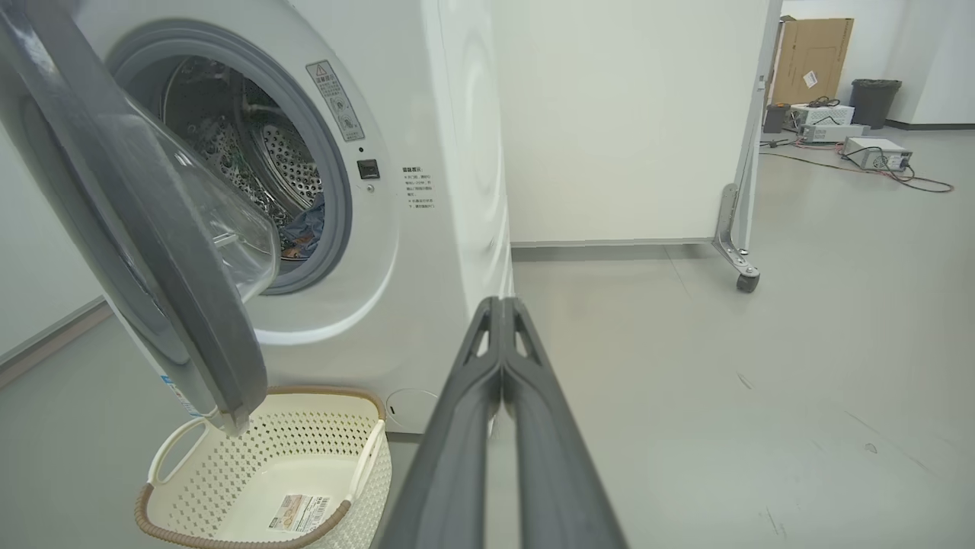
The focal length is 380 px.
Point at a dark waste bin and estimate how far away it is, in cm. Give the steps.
Pixel: (874, 92)
Endpoints: (850, 102), (890, 104)
Span in pixels = √((890 − 850)² + (104 − 102)²) = 40 px
Physical span ≈ 22.5 cm
Distance from the camera = focal length × physical span ÷ span in pixels = 380 × 22.5 ÷ 40 = 213.8 cm
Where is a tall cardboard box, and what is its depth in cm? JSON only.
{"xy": [813, 39], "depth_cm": 214.0}
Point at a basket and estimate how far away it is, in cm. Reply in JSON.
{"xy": [279, 489], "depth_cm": 58.2}
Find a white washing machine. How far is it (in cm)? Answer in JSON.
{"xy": [279, 184], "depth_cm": 79.2}
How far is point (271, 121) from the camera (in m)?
0.729
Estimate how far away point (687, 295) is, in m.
0.929
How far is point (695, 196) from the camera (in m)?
0.973
